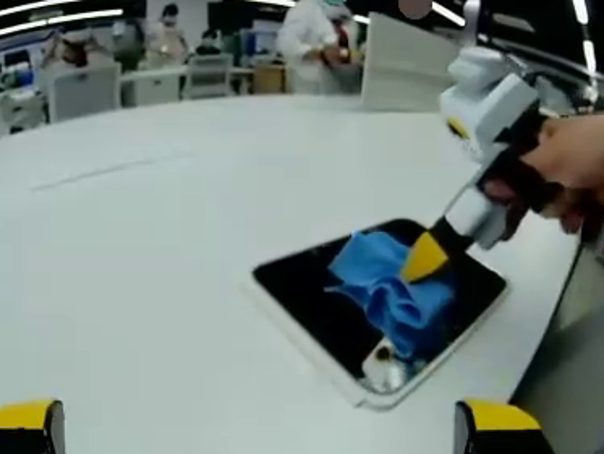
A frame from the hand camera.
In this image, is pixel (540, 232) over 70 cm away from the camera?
no
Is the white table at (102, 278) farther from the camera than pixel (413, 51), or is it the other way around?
The farther one is pixel (413, 51).
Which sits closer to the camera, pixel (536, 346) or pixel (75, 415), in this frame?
Pixel (75, 415) is closer.
